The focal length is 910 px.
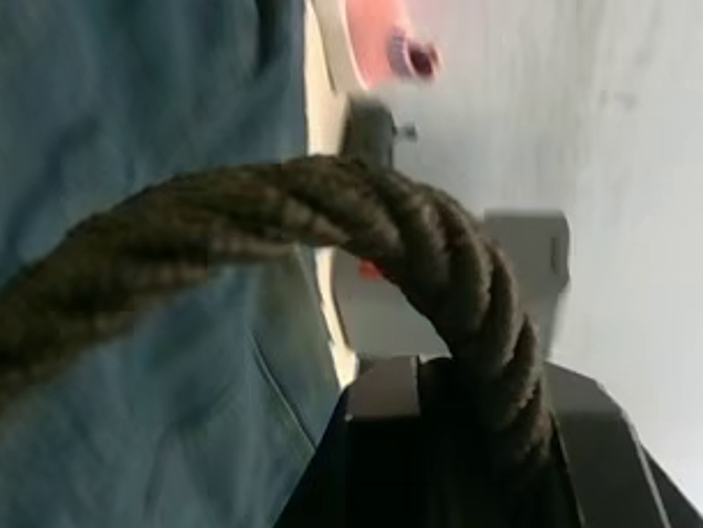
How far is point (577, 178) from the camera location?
80.2 centimetres

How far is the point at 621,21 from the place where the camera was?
680 mm

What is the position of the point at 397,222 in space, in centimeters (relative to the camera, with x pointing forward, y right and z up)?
(6.8, 0.3, 0.3)

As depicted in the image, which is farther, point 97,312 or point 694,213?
point 694,213

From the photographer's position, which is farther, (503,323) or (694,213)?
(694,213)

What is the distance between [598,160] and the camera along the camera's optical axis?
2.573 ft

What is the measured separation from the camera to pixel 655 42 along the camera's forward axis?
0.687 meters

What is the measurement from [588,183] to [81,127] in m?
0.658

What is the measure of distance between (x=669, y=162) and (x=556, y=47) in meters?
0.159

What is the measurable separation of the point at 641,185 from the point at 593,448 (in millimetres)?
771

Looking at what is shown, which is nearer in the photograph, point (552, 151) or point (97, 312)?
point (97, 312)

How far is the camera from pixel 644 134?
757mm

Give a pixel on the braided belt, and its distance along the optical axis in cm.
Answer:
(268, 234), 6.6 cm

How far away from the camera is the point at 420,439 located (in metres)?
0.076

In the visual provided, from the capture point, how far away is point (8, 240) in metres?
0.169

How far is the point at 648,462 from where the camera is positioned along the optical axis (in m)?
0.071

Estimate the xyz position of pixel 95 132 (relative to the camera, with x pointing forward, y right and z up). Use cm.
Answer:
(21.3, -5.8, 2.9)
